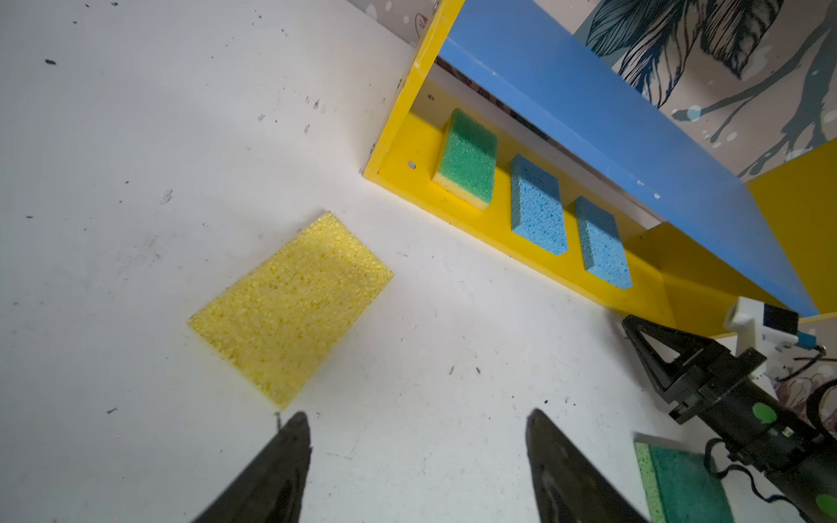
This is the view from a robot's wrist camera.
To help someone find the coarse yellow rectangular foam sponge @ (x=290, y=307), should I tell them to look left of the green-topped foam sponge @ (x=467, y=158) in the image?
Yes.
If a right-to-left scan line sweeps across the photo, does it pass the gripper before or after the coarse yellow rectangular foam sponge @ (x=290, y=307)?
Before.
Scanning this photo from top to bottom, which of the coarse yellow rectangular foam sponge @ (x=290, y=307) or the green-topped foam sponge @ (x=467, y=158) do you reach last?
The coarse yellow rectangular foam sponge.
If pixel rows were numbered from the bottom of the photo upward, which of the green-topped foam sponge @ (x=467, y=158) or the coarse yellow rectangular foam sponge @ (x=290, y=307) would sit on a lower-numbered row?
The coarse yellow rectangular foam sponge.
